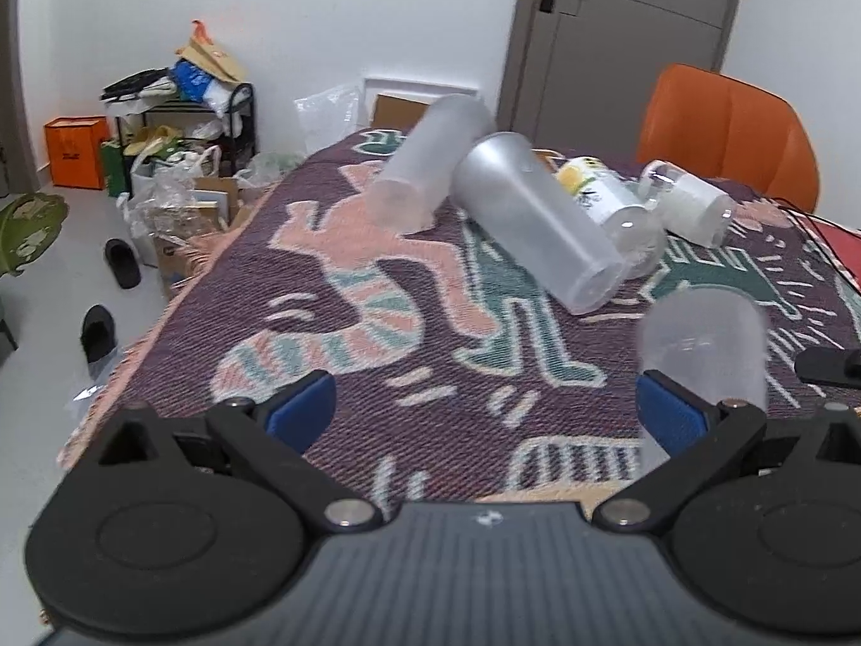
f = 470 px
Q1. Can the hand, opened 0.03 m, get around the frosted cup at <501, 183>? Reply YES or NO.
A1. NO

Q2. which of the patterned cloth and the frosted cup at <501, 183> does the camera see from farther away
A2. the frosted cup

